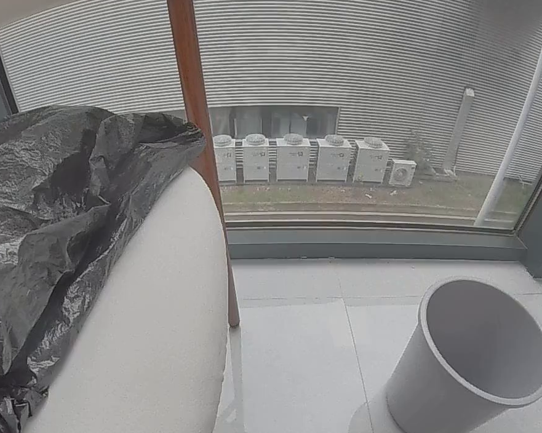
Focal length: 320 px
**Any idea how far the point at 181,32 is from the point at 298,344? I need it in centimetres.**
58.2

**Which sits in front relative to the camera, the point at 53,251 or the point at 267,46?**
point at 53,251

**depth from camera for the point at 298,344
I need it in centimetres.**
63.6

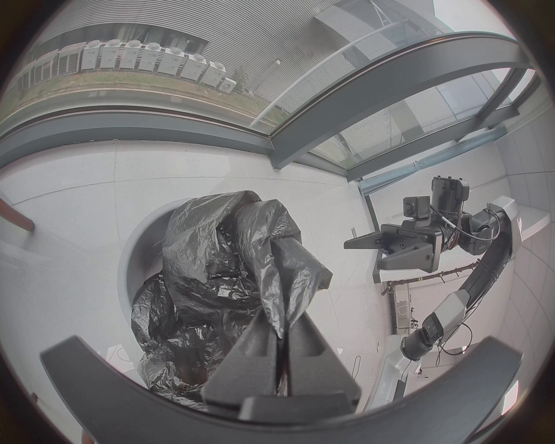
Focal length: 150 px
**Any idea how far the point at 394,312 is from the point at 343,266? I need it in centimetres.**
261.2

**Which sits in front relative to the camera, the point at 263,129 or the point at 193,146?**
point at 193,146

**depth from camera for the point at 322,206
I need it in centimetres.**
104.9

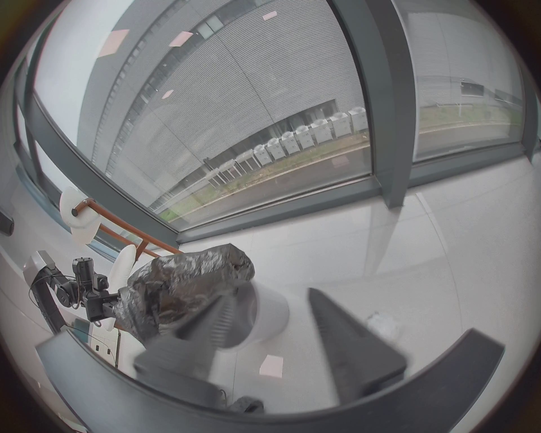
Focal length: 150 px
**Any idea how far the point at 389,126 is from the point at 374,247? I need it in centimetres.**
39.1

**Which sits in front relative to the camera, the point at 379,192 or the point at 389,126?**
point at 389,126

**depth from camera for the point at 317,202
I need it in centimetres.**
62.9

